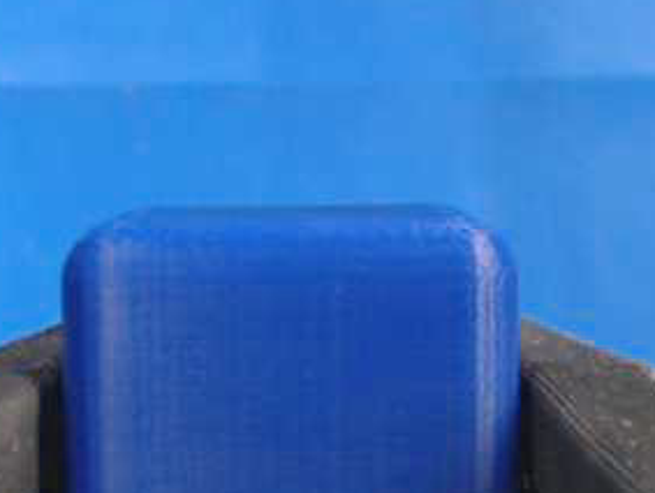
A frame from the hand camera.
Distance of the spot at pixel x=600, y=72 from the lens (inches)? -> ~15.2 inches
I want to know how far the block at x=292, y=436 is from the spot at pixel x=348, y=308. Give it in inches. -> ~0.5 inches
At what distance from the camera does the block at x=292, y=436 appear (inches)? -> ~5.3 inches
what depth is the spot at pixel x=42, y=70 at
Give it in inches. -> ~14.7 inches
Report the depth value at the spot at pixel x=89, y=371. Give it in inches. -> ~5.3 inches
